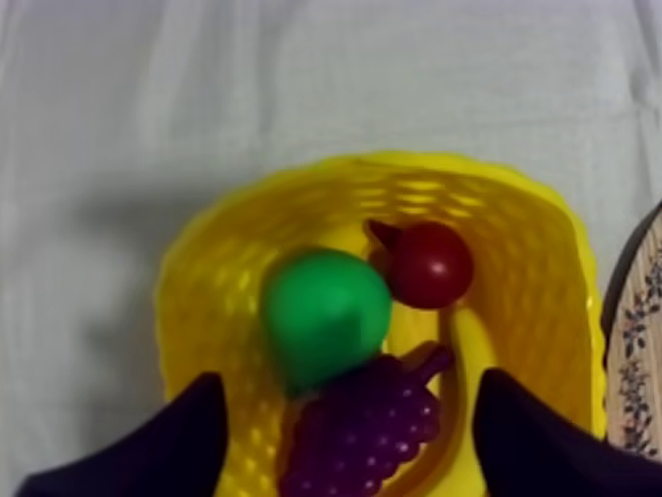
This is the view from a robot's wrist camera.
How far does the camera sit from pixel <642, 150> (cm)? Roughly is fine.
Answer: roughly 29 cm
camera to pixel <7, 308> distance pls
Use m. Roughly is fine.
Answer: roughly 0.37 m
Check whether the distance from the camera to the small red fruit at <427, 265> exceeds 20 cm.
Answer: yes
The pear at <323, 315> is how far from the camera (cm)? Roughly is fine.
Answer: roughly 26 cm
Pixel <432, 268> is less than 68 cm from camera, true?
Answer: yes
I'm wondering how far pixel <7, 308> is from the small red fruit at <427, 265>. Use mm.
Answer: roughly 345 mm
